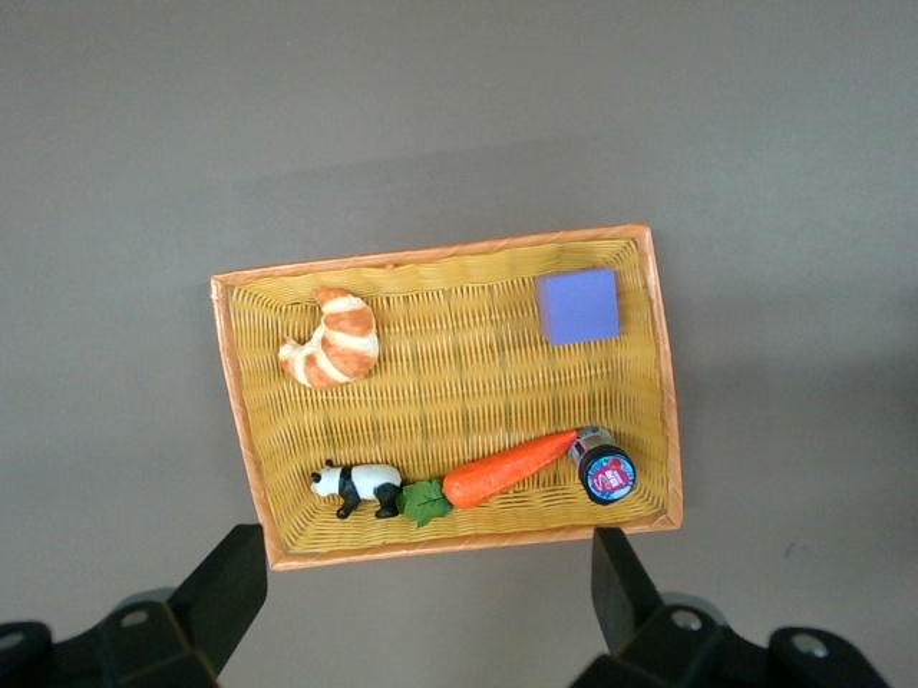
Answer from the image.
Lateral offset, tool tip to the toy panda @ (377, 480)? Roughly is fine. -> left by 7 centimeters
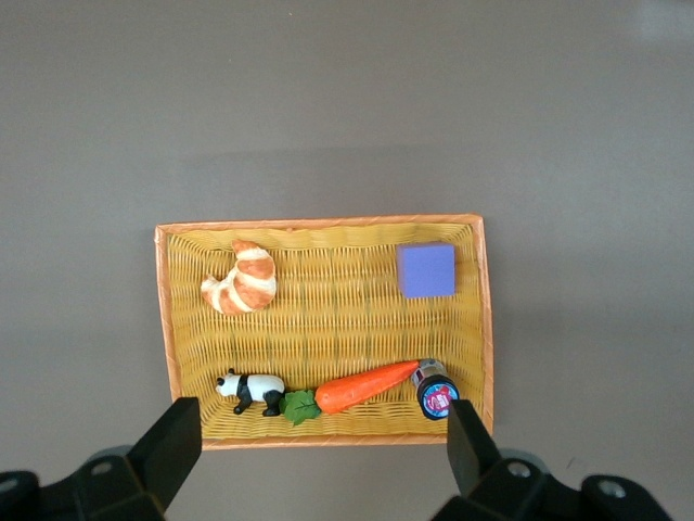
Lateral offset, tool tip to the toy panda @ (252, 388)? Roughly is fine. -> left by 12 centimeters
